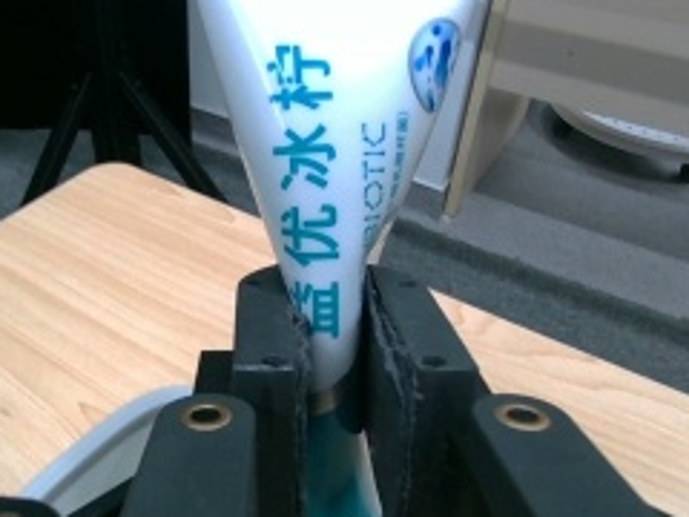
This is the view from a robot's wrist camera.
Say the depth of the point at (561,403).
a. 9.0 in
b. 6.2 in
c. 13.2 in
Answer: c
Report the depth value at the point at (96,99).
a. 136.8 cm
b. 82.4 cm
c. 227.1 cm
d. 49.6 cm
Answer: a
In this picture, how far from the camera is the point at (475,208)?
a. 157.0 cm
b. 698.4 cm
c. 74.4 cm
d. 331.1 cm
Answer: a
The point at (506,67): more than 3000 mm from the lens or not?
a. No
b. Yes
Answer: a
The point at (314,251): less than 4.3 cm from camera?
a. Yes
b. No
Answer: b
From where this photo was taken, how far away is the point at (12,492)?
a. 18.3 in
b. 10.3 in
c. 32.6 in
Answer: b
